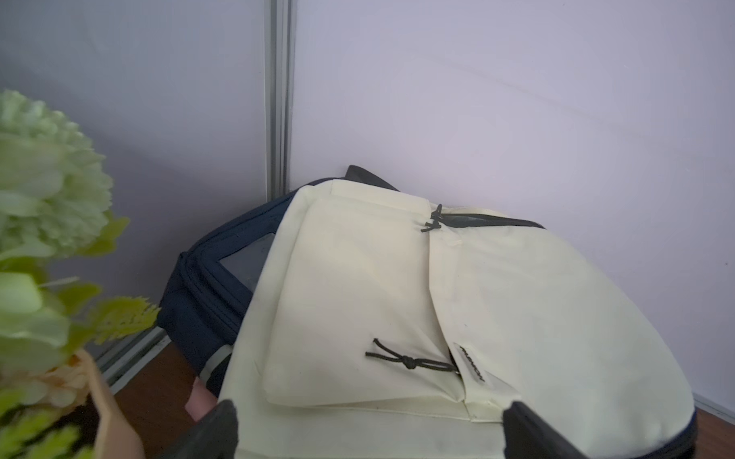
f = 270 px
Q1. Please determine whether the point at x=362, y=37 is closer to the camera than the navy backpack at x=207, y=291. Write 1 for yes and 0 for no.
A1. 0

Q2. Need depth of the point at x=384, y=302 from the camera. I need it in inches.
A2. 10 inches

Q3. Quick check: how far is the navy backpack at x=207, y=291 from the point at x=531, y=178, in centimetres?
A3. 47 centimetres

